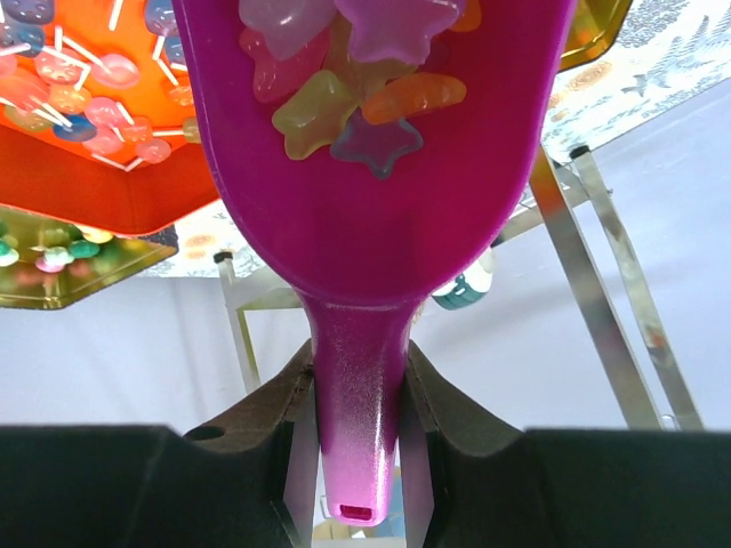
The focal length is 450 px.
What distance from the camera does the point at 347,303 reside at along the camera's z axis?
0.285 ft

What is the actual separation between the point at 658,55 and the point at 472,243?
0.44m

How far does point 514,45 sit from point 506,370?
0.69 metres

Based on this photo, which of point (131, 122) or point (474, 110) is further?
point (131, 122)

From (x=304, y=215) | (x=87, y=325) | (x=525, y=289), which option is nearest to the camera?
(x=304, y=215)

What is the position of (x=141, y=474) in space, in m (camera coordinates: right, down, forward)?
(-0.016, 0.014, 0.032)

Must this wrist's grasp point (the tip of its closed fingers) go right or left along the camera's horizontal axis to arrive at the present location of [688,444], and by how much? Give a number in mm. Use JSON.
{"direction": "right", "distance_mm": 25}

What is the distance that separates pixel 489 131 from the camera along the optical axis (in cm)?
7.6

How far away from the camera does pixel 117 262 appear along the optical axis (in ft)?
1.35

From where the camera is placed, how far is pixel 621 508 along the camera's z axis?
0.03m

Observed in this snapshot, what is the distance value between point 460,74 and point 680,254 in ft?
1.91

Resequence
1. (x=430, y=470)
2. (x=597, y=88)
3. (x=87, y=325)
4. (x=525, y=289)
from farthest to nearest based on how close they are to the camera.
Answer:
(x=525, y=289) > (x=87, y=325) > (x=597, y=88) > (x=430, y=470)

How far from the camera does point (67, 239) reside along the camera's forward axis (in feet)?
1.36

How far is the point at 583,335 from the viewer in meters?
0.63

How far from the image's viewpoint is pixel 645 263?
557 millimetres

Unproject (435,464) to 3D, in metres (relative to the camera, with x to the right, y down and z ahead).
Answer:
(0.010, 0.025, 0.061)

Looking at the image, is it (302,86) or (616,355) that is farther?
(616,355)

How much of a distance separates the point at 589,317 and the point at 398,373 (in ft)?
0.82

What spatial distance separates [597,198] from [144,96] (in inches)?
19.40

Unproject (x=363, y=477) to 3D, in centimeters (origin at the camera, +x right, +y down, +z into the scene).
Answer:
(-0.1, 5.4, 12.2)

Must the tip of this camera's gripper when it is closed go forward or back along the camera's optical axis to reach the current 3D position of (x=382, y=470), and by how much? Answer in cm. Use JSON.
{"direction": "back", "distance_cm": 2.9}

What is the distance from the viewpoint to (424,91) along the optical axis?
2.98 inches

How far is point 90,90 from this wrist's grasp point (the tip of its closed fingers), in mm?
233

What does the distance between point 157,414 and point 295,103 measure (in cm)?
57.6

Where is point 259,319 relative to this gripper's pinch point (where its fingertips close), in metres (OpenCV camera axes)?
(-0.171, 0.046, 0.582)

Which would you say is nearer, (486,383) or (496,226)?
(496,226)

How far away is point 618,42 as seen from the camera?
0.36 m
